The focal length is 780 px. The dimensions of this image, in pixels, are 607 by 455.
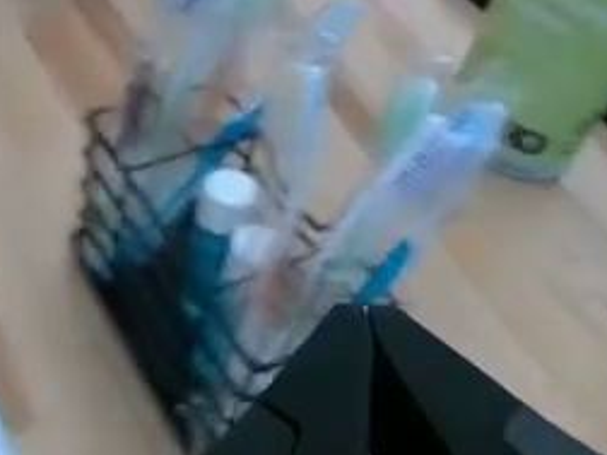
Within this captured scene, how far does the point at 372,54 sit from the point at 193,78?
0.328 meters

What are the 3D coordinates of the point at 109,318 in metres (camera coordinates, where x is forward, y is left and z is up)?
(0.400, 0.099, -0.047)

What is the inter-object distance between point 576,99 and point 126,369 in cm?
33.0

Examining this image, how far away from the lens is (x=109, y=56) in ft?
1.766

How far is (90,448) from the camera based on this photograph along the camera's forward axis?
35.4 centimetres

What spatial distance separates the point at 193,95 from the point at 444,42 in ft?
1.263

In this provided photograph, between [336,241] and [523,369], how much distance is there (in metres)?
0.208

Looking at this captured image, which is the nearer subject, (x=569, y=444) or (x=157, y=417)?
(x=569, y=444)

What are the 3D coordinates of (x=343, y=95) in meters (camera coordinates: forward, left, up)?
(0.577, -0.029, 0.098)

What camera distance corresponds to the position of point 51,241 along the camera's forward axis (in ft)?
1.388

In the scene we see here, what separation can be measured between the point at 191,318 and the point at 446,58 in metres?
0.363

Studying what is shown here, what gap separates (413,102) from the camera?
0.980 feet

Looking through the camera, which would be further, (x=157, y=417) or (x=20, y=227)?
(x=20, y=227)

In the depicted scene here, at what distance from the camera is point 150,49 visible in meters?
0.318

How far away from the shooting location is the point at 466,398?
0.248 feet

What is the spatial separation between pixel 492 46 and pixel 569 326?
0.188 m

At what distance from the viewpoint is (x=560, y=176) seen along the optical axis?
1.863 feet

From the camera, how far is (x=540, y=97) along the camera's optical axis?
510 millimetres

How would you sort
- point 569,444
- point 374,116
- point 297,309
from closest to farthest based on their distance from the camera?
point 569,444, point 297,309, point 374,116

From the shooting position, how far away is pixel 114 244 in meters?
0.382

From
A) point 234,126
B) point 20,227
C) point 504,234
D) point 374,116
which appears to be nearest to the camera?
point 234,126

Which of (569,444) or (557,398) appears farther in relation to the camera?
(557,398)

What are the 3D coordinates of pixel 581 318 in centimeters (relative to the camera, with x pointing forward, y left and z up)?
(48.7, -17.2, -5.6)
